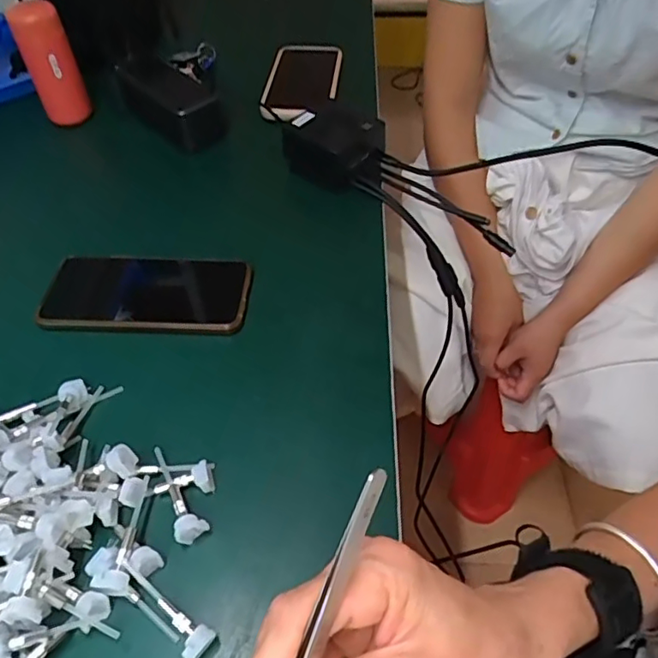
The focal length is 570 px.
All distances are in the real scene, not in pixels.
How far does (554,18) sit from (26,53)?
0.55m

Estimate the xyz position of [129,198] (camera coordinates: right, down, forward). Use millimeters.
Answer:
(-228, -149, 651)

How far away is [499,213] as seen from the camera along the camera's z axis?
0.74m

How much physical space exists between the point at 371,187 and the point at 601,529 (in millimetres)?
359

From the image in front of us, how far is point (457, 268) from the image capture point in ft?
2.37

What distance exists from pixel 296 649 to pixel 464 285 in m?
0.59

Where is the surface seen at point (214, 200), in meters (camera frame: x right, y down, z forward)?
(-0.123, -0.138, 0.611)

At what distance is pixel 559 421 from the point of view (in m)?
0.69

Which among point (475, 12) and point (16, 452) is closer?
point (16, 452)

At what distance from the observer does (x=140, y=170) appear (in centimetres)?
63.2

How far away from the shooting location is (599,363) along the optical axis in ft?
2.20

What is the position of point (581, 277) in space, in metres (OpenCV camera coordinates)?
(0.316, -0.065, 0.712)

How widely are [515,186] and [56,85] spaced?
530mm

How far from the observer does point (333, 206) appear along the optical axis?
0.56 metres

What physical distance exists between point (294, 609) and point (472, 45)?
2.199 feet

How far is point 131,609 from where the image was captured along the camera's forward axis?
31.5 cm

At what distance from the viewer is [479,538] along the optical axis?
108.8cm

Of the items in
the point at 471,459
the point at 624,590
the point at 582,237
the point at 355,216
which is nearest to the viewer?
the point at 624,590

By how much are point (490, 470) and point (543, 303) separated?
1.309 ft

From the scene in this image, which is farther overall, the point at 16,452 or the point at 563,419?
the point at 563,419

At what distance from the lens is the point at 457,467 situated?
1.05 metres

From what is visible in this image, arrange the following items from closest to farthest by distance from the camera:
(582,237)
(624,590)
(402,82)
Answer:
(624,590) → (582,237) → (402,82)

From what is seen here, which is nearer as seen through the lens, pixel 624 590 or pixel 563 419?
pixel 624 590
